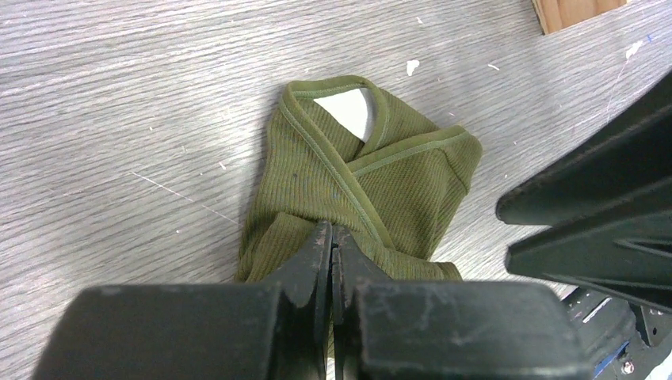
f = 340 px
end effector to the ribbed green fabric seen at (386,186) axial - 3.2 cm
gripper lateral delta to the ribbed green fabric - 2.8 cm to the right
